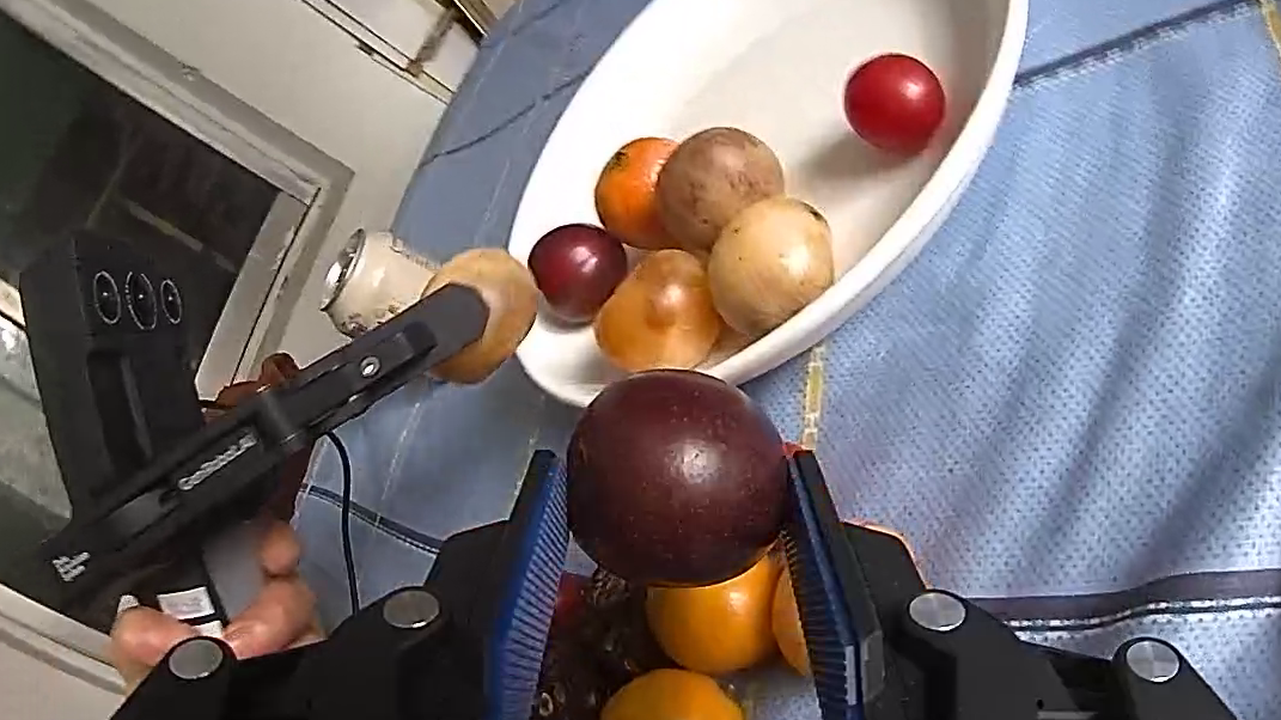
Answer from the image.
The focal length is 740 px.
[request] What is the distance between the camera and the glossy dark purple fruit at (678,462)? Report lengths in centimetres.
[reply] 10.7
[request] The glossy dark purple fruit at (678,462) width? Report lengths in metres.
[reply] 0.035
